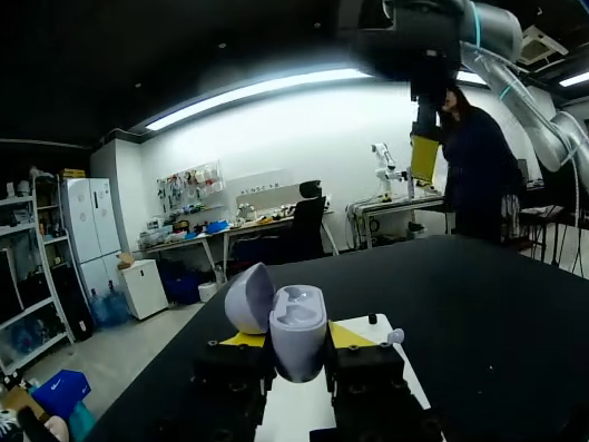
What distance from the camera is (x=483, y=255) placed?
0.39m

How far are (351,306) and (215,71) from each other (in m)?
3.32

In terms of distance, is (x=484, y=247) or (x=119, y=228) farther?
(x=119, y=228)

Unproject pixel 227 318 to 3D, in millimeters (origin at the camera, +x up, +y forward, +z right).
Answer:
(-172, 379, -120)

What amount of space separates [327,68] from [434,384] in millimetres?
3084

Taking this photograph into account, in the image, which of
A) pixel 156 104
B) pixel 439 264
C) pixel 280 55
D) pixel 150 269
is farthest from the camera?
pixel 156 104

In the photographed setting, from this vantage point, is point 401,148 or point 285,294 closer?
point 285,294

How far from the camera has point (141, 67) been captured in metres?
2.23

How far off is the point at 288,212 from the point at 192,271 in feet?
5.21

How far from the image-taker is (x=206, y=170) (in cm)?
316.0

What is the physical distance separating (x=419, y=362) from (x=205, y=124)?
12.162 ft

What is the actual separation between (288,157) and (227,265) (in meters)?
1.62

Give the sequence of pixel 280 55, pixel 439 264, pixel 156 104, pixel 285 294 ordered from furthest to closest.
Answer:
pixel 156 104, pixel 280 55, pixel 439 264, pixel 285 294

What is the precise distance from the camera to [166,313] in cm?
227.9

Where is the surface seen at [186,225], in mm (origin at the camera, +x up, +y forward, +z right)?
(-50, 3208, -1590)

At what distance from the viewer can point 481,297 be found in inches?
9.76

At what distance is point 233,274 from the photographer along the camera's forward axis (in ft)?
8.97

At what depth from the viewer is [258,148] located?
3.11 m

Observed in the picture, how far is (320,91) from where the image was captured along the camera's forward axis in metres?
2.98

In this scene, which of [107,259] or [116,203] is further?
[116,203]

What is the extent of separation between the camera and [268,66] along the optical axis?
252.7 cm

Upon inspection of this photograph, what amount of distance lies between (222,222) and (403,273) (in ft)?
9.12

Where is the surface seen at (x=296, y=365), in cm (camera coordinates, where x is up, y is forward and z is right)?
(-6.5, 9.2, 0.1)
